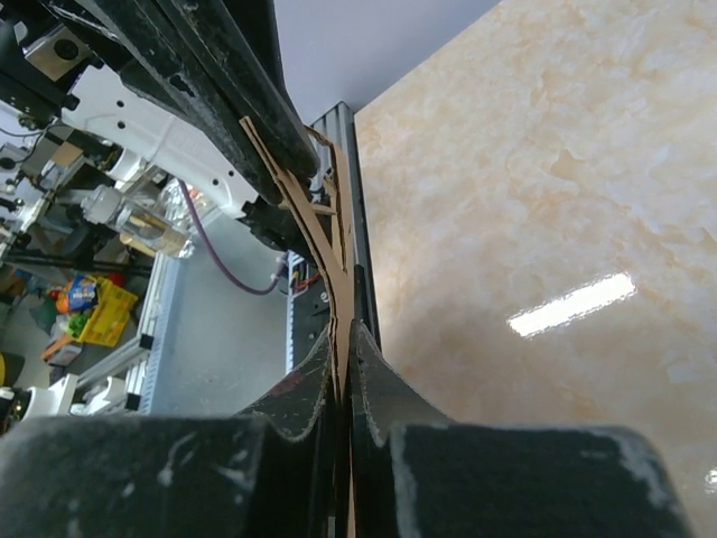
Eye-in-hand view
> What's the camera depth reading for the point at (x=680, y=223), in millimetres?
340
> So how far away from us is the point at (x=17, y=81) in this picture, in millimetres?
369
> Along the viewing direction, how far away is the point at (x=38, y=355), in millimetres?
3650
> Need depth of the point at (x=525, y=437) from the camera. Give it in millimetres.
33
